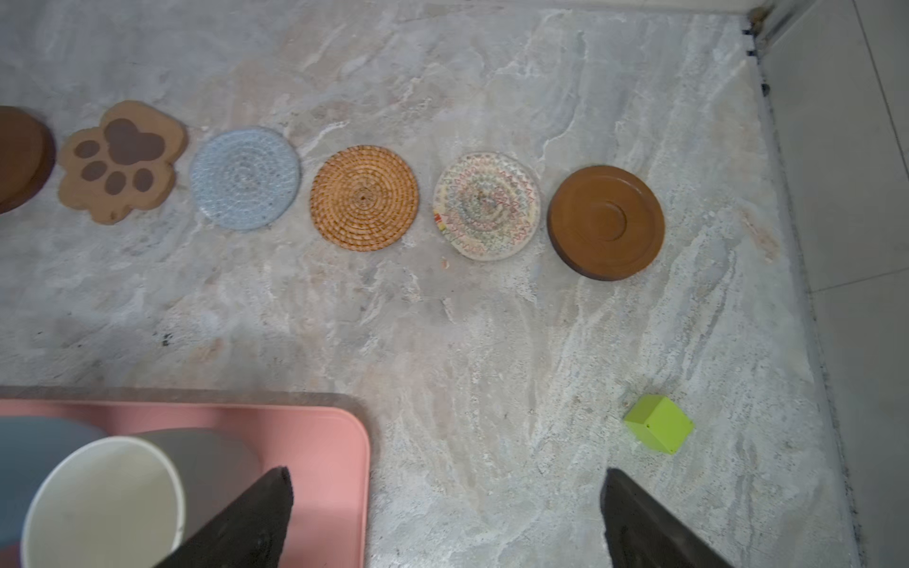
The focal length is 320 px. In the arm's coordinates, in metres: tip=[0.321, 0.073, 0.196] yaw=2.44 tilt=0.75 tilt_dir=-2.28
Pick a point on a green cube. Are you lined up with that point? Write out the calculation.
Green cube: at (658, 430)
Where the gripper would land if lowered straight down: (440, 429)
Error right in the image ≈ 0.170 m
Error up in the image ≈ 0.002 m
Image right, in the arm's axes = (cos(yaw), sin(yaw)) = (cos(2.44), sin(2.44)) = (-0.764, 0.645)
Image up, in the arm's axes = (-sin(yaw), cos(yaw)) = (-0.645, -0.764)
Move = error right × image right + error up × image up = 0.170 × (-0.764, 0.645) + 0.002 × (-0.645, -0.764) = (-0.131, 0.108) m
New position = tip + move = (0.321, 0.073) + (-0.131, 0.108) = (0.190, 0.181) m
Length of the move = √((-0.131)² + 0.108²) = 0.170 m
Lined up (within 0.02 m)? 0.170 ≥ 0.02, so no
